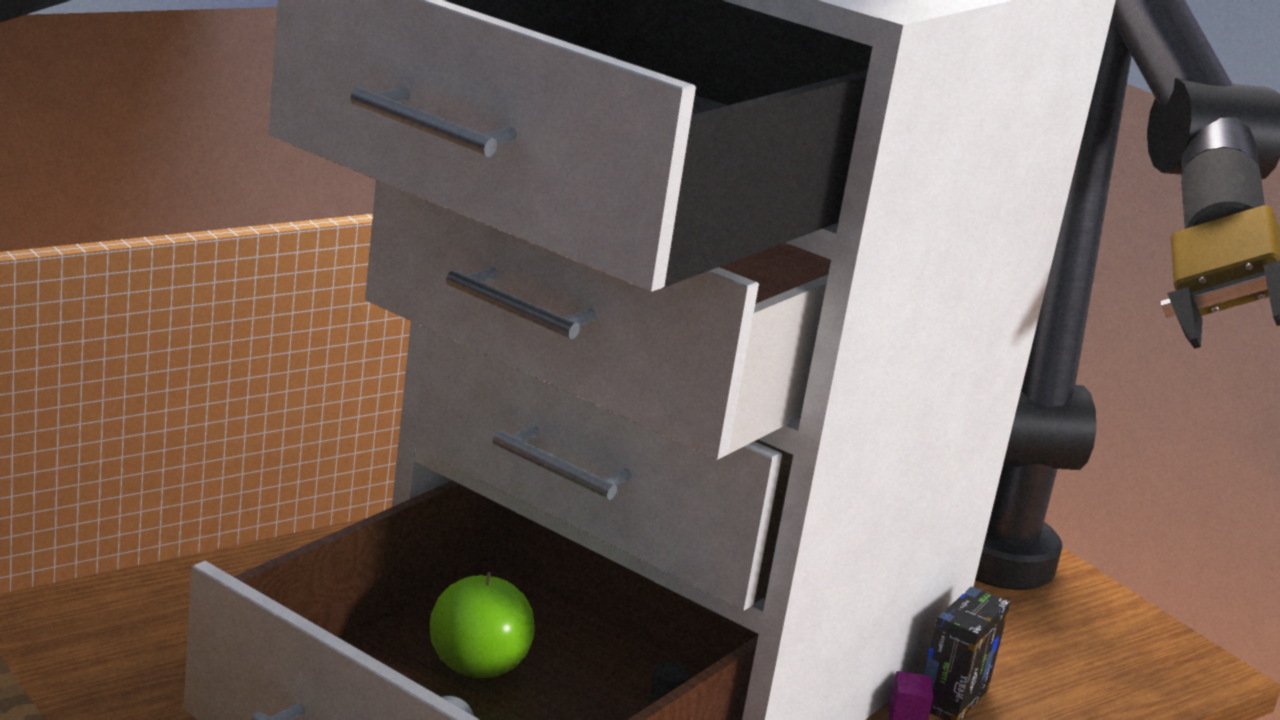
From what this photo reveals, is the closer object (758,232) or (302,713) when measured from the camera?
(758,232)

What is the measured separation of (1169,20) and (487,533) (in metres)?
0.69

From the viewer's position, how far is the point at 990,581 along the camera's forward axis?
172.1 cm

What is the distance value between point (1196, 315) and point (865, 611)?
322 millimetres

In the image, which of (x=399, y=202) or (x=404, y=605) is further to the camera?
(x=404, y=605)

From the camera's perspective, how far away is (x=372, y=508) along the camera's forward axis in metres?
2.06

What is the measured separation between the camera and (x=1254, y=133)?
5.064ft

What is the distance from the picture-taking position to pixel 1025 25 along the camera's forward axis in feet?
4.23

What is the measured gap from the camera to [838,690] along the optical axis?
1.44m

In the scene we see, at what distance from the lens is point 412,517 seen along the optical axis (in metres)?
1.48

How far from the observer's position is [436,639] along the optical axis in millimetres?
1420

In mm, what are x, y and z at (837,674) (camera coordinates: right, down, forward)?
(144, 230, 1422)

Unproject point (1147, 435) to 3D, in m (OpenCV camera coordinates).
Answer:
(1.068, 0.159, 4.091)

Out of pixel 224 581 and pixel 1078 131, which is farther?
pixel 1078 131

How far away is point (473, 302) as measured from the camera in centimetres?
129.8

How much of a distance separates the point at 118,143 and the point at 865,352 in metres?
3.90

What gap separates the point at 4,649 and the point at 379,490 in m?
0.66
